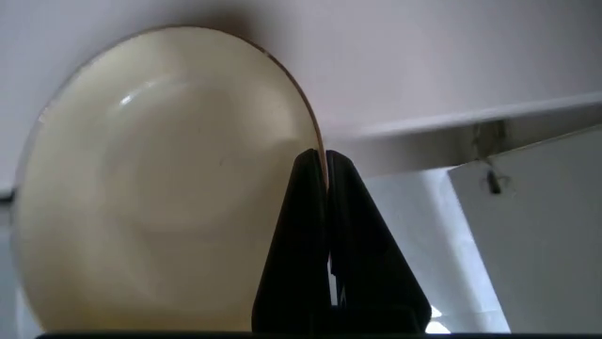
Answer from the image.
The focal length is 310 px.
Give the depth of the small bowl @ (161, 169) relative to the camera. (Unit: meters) It's 0.160 meters away.
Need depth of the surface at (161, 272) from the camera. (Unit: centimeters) Roughly 15.6 centimeters.
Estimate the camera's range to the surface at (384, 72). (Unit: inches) Around 6.6 inches.
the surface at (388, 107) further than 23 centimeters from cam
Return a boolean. False
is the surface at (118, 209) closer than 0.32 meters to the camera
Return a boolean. True
